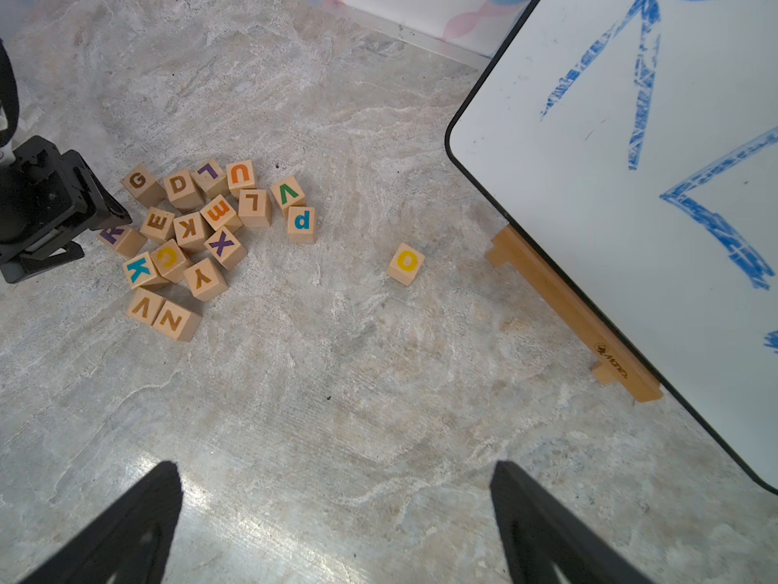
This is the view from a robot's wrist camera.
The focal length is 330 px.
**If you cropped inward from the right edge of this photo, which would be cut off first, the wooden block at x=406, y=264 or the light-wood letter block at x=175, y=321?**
The wooden block.

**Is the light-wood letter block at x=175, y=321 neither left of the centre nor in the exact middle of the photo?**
No.

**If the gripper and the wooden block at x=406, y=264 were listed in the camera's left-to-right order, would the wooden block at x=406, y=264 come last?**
Yes.

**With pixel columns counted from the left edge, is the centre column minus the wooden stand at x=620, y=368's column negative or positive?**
Negative.

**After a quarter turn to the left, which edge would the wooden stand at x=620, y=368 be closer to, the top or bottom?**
Top.

